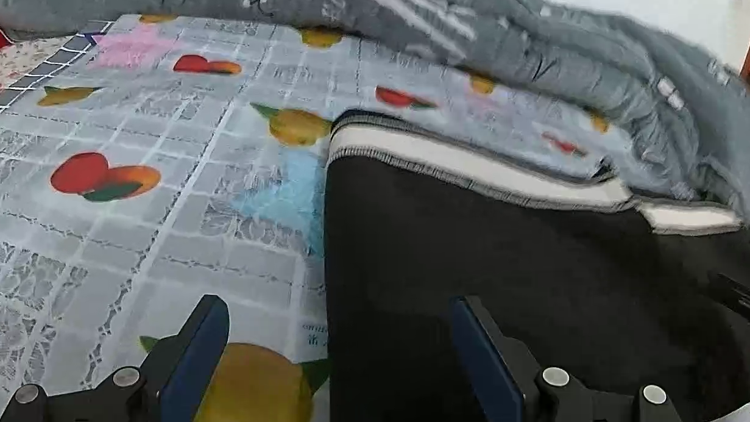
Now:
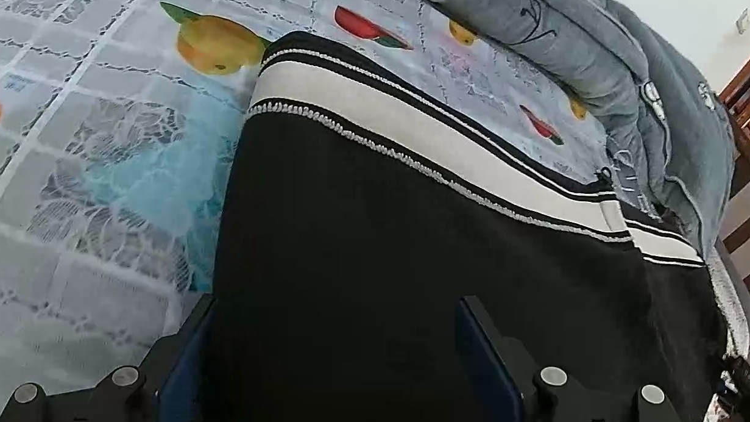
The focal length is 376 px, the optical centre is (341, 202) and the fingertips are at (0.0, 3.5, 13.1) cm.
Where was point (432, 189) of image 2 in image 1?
[464, 193]
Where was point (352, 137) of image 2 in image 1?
[397, 168]
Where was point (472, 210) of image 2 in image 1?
[493, 203]
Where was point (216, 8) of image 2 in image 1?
[289, 103]
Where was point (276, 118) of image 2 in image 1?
[348, 160]
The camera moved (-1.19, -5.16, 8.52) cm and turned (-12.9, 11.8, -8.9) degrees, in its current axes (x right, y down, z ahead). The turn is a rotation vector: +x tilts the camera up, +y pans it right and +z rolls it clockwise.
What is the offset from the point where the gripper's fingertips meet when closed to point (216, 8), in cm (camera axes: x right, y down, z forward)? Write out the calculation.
Same point in image 1: (289, 103)
Lens distortion: too large to triangulate
Depth by eye ~ 22.3 cm
Right of the camera ~ -8.6 cm
Down from the camera ~ -13.3 cm
Offset = (right, down, depth) - fingertips = (-8.6, -13.3, 22.3) - (0.0, 3.5, 13.1) = (-8.6, -16.8, 9.2) cm
If I closed now, would that point be between the fingertips? no
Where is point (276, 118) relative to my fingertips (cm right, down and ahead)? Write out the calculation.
Same point in image 1: (348, 160)
Lens distortion: small
Corrected for the turn = (348, 160) rotated by (12.9, -11.8, 8.9) degrees = (282, 65)
Disparity in y = 65 - 118 = -53 px
Pixels from centre = 65 - 202 = -137 px
Depth = (focal length * move down - pixels from centre * move ahead) / disparity = (376 * (-5.16) - (-137) * 8.52) / (-53) = (-1940.16 - (-1167.24)) / (-53) = -772.92 / (-53) = 14.6 cm
Right of the camera = (x - centre x) * depth / focal length = (276 - 341) * 14.6 / 376 = -2.5 cm
Down from the camera = (y - centre y) * depth / focal length = (118 - 202) * 14.6 / 376 = -3.3 cm
Offset = (right, down, depth) - fingertips = (-2.5, -3.3, 14.6) - (0.0, 3.5, 13.1) = (-2.5, -6.8, 1.5) cm
If I closed now, would that point be between the fingertips? no
